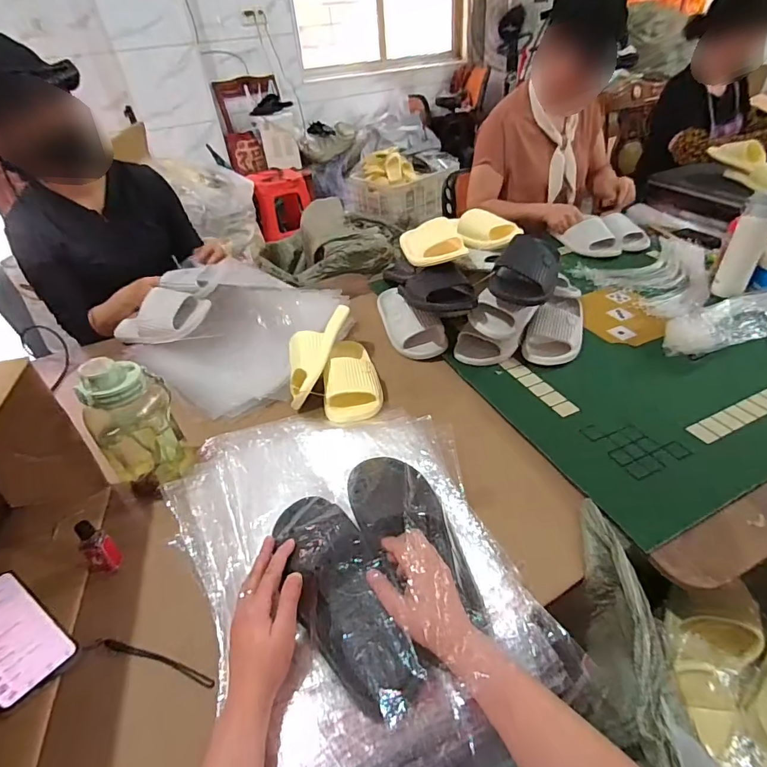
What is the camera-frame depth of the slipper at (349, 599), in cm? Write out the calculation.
Edges: (304, 498), (392, 725)
True size parallel to the image plane ≈ 27.3 cm
Size in pixels = √((392 - 304)² + (725 - 498)²) = 243 px
Focal length ≈ 440 px
Distance from the camera = focal length · true size / size in pixels = 440 · 27.3 / 243 = 49.4 cm
